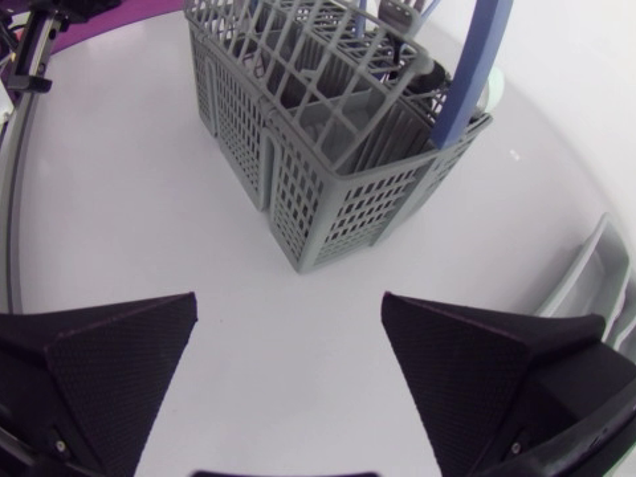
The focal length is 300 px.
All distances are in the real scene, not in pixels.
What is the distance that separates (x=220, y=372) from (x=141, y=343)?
0.137m

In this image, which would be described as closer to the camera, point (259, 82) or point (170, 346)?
point (170, 346)

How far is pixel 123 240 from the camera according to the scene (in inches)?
8.24

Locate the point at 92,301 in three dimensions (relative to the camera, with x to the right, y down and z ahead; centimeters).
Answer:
(-17.1, 5.1, 18.0)

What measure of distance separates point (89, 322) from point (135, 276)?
7.06 inches

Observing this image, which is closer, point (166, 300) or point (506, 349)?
point (506, 349)

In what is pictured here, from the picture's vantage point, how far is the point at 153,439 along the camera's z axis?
14.7 centimetres

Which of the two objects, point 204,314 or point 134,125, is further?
point 134,125

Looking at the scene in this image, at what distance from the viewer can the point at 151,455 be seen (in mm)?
141

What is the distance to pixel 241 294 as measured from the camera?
0.690 ft

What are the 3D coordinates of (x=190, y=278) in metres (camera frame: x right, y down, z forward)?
(-0.094, 0.031, 0.208)

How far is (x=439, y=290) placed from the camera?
0.242 metres

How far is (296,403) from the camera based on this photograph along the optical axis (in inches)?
7.15

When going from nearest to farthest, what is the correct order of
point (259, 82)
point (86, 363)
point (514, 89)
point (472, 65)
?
1. point (86, 363)
2. point (472, 65)
3. point (259, 82)
4. point (514, 89)

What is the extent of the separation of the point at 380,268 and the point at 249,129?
147mm

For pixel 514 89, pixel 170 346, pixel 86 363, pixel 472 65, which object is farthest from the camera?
pixel 514 89

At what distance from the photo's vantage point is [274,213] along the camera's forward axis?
0.216 m

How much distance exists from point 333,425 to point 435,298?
13.0cm

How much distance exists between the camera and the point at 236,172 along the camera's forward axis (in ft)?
0.830

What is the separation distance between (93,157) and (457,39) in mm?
811

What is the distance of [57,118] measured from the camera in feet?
0.840

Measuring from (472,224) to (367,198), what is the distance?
0.181 meters

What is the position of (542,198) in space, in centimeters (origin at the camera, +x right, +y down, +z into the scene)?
(32.4, -5.2, 34.1)
